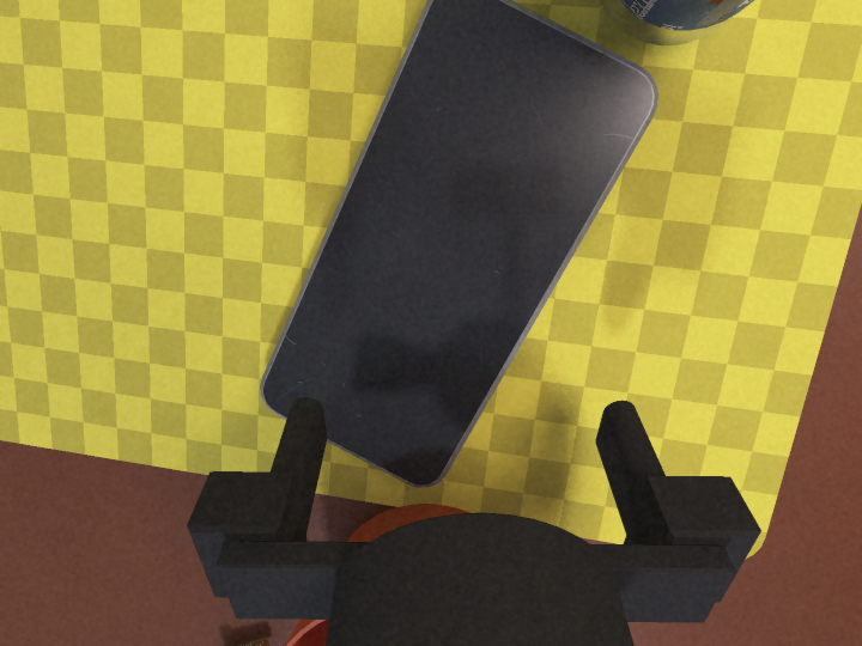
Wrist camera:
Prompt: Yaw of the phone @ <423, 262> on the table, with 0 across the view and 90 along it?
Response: roughly 63 deg

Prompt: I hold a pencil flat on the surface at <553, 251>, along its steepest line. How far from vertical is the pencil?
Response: roughly 90 deg

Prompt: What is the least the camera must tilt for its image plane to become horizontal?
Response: roughly 15 deg

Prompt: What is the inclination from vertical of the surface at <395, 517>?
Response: roughly 5 deg

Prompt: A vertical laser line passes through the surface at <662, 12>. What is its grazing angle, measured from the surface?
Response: roughly 0 deg

